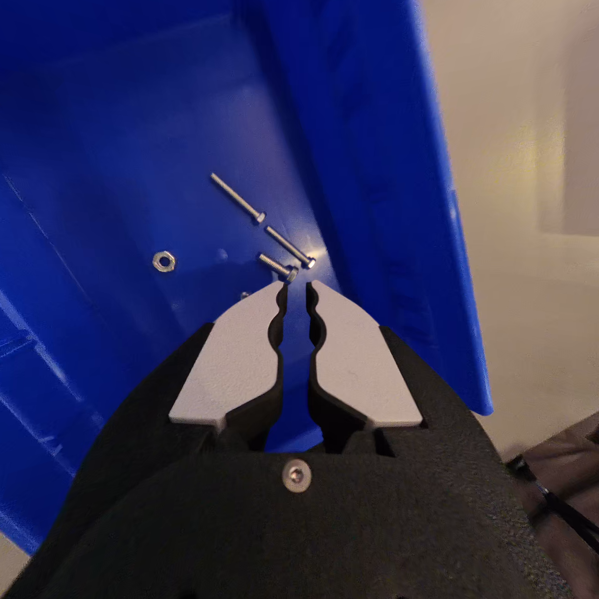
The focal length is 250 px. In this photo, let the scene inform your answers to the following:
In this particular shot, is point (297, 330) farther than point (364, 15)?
Yes

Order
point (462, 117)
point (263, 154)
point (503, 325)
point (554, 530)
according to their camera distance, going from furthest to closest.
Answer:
1. point (554, 530)
2. point (503, 325)
3. point (462, 117)
4. point (263, 154)

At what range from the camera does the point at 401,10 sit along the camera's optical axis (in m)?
0.090

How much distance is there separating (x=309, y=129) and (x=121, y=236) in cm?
14.6

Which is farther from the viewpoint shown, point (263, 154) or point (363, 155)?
point (263, 154)

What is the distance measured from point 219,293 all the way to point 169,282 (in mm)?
35

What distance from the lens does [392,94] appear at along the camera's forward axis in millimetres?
108

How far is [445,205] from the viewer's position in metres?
0.109

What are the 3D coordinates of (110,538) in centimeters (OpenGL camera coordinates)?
(-3.1, -3.9, -4.1)

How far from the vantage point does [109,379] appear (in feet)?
0.525

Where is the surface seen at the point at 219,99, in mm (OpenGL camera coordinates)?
(-52, 131, -164)

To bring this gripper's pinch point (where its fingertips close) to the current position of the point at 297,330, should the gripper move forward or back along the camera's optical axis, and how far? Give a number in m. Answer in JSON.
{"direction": "forward", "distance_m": 0.068}

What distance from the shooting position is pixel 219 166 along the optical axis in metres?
0.172

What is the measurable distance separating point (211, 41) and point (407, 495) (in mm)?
238

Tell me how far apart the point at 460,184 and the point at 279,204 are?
0.162 m

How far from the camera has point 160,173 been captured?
0.165m

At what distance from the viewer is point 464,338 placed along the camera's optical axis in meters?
0.134

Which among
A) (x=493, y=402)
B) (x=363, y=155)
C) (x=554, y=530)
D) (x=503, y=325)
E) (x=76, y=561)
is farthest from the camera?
(x=554, y=530)

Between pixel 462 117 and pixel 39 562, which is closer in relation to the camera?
pixel 39 562

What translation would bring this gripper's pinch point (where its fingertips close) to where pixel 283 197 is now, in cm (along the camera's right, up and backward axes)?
(-1.1, 6.7, -4.2)

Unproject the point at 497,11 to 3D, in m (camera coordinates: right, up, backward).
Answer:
(0.154, 0.224, -0.195)

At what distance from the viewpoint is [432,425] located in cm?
6.3

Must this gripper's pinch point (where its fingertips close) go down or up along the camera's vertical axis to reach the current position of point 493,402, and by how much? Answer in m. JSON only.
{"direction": "down", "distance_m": 0.128}

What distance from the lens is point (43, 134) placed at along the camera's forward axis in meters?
0.147

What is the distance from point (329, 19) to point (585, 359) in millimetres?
444

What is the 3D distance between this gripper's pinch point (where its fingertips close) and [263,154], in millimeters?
102

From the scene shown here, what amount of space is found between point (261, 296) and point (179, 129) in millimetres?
134
